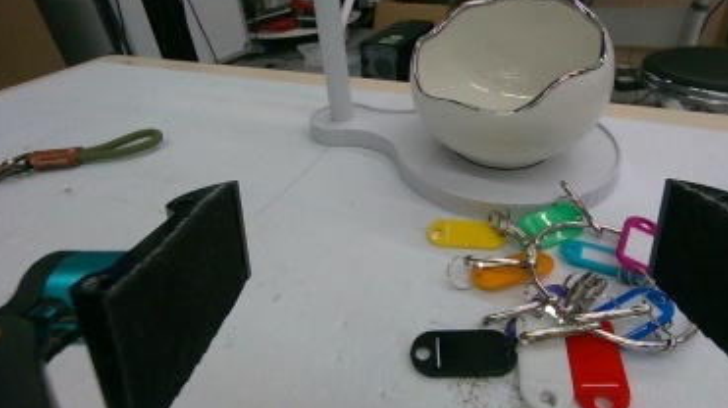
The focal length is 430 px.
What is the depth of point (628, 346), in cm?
18.3
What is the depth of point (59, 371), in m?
0.198
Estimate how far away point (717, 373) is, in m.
0.181
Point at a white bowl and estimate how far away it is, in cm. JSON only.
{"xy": [513, 79], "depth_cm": 33.2}
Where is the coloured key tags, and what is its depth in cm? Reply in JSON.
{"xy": [546, 367], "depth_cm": 18.2}
